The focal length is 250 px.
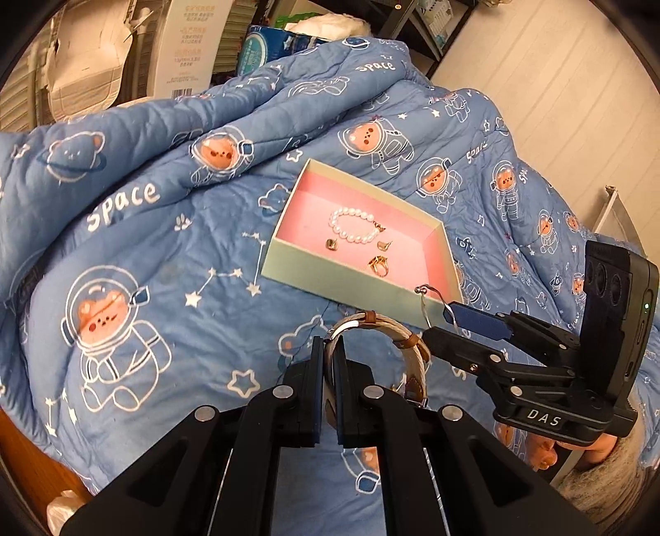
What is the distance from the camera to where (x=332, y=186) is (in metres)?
0.303

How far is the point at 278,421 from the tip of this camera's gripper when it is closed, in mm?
64

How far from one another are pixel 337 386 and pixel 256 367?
0.350 feet

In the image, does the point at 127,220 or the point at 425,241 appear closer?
the point at 127,220

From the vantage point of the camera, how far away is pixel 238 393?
0.153 m

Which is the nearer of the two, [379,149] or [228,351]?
[228,351]

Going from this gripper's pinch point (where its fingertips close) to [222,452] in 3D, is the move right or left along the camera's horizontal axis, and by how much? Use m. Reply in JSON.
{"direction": "left", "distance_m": 0.033}

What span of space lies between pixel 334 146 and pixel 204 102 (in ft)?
0.587

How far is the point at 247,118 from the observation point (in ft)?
0.783

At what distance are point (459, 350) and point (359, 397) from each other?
0.277 ft

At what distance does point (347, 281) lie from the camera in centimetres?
21.2

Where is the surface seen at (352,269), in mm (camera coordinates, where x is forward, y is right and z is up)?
(200, 18, 6)

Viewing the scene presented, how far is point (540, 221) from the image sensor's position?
438 mm

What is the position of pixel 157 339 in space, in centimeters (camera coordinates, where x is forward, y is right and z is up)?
(14.1, -11.8, -4.3)

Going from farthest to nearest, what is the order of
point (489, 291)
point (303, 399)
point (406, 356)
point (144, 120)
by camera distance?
point (489, 291)
point (144, 120)
point (406, 356)
point (303, 399)

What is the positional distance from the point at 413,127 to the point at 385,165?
0.075 meters

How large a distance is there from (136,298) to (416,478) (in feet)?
0.641

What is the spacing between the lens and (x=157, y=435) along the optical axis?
10.7 centimetres

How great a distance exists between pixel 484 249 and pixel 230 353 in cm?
47.6

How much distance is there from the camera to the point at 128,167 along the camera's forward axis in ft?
0.514

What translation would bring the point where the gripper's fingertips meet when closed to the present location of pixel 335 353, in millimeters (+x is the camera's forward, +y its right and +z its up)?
(-26, 3, 2)

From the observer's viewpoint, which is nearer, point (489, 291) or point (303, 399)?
point (303, 399)

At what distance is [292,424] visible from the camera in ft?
0.224

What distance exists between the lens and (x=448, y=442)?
54mm

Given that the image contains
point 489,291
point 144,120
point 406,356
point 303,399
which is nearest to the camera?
point 303,399

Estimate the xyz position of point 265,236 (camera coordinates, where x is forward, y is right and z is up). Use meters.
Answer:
(0.246, -0.064, 0.041)

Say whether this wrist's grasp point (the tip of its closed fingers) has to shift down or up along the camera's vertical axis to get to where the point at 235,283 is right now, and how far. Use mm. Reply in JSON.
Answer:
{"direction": "up", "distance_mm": 30}
